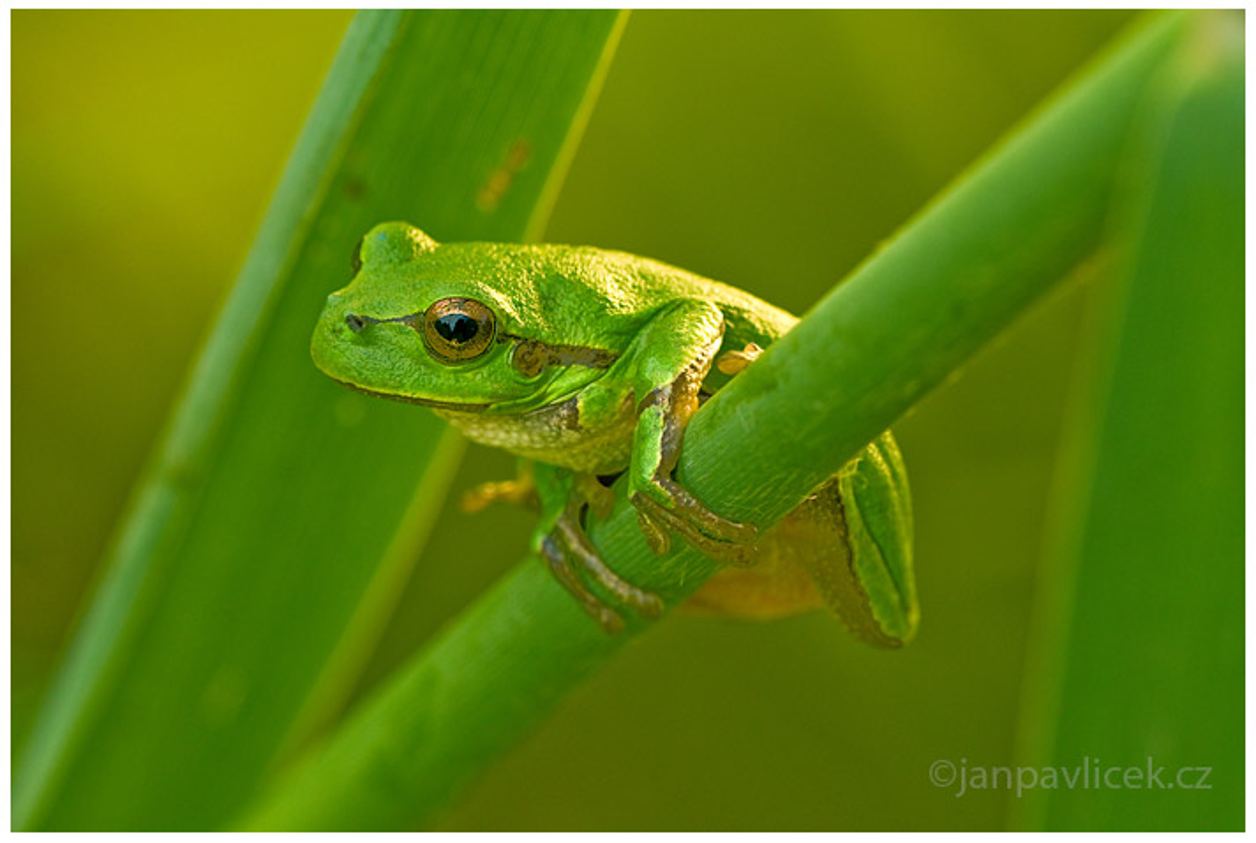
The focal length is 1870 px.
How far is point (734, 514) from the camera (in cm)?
10.4
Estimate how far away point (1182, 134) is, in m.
0.077
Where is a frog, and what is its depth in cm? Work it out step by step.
Position in the image: (613, 418)
Endpoints: (353, 254), (914, 604)
Size in the image = √((914 − 353)² + (604 − 254)²) = 661 px
Actual size ≈ 4.3 cm
Distance from the camera = focal length × actual size ÷ size in the image = 1870 × 4.3 ÷ 661 = 12.2 cm
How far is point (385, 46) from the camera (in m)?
0.110
